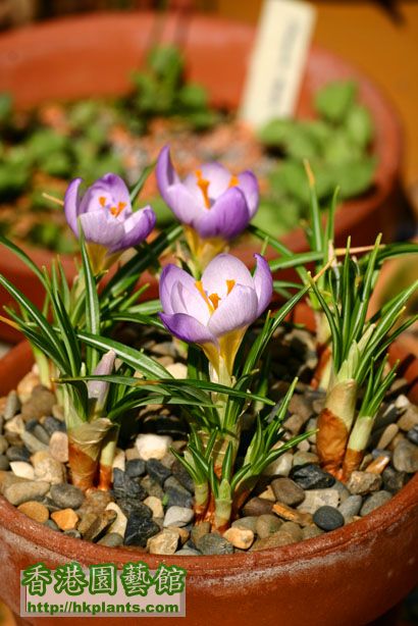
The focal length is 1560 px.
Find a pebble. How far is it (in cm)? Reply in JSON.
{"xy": [311, 477], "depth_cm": 51.4}
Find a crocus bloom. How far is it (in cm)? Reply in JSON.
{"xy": [215, 305], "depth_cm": 47.0}
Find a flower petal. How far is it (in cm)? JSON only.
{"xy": [263, 283], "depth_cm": 46.7}
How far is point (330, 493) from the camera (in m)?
0.510
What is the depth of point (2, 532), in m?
0.480
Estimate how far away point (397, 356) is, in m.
0.548
